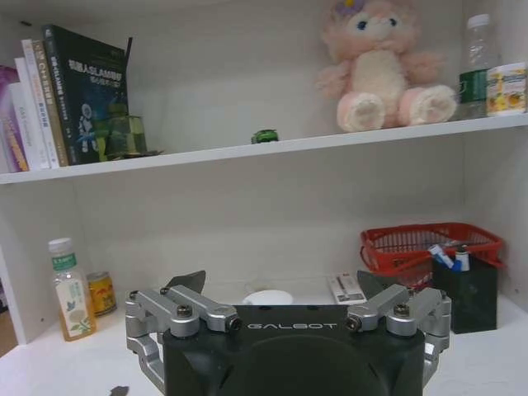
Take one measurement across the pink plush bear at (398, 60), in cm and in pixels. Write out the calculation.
Physical size ≈ 20.8 cm
Edge pixels: (325, 68), (438, 56)
Size in the image = sqrt((438 - 325)^2 + (68 - 56)^2) = 114 px
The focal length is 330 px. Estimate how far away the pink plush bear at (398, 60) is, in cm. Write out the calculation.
Depth = focal length * physical size / size in the image = 330 * 20.8 / 114 = 60.2 cm
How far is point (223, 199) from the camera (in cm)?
81.0
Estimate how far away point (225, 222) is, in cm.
82.1
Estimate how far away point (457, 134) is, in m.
0.73
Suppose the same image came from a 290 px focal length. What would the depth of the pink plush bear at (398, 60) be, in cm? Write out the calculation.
Depth = focal length * physical size / size in the image = 290 * 20.8 / 114 = 52.9 cm
